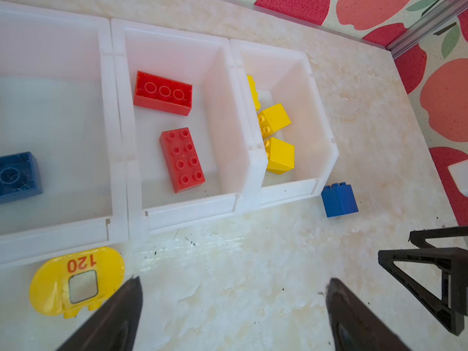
Q1. With depth measured from the camera, does `depth(the yellow brick seen at [279, 149]) < depth(the blue cube brick seen at [10, 174])` hold?
A1. no

Q2. From the camera's view, which way should the blue cube brick seen at [10, 174] not be slid if it is meant to get closer to the blue lego seen at [339, 200] sideways: right or left?
A2. left

Q3. Turn this picture through a half turn: is the blue lego seen at [339, 200] then on the right or left of it?
A3. left

Q4. If the yellow brick seen at [279, 149] tows the blue cube brick seen at [10, 174] behind it, which way is the pair heading in the image, right or left?
A4. right

